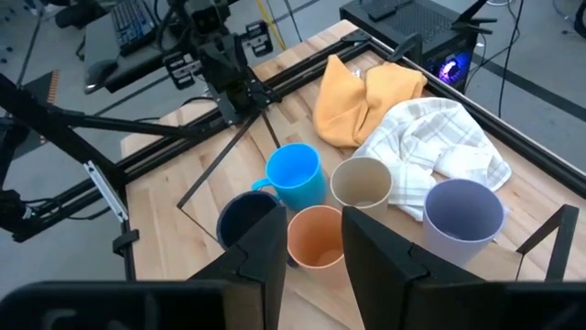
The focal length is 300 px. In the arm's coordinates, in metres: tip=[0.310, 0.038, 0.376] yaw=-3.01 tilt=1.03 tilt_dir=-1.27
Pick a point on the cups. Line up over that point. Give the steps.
Cups: at (311, 240)
Where the gripper would land: below the image
Error right in the image: about -0.062 m
Error up in the image: about 0.113 m
Image right, in the arm's axes = (cos(yaw), sin(yaw)) = (cos(-3.01), sin(-3.01)) = (-0.991, -0.131)
Image up, in the arm's axes = (-sin(yaw), cos(yaw)) = (0.131, -0.991)
Move = error right * image right + error up * image up = -0.062 * (-0.991, -0.131) + 0.113 * (0.131, -0.991) = (0.076, -0.104) m
Goal = tip + move = (0.310, 0.038) + (0.076, -0.104) = (0.386, -0.066) m
Length of the move = sqrt(0.076^2 + (-0.104)^2) = 0.129 m
Lined up already (within 0.02 m)? 0.129 >= 0.02, so no
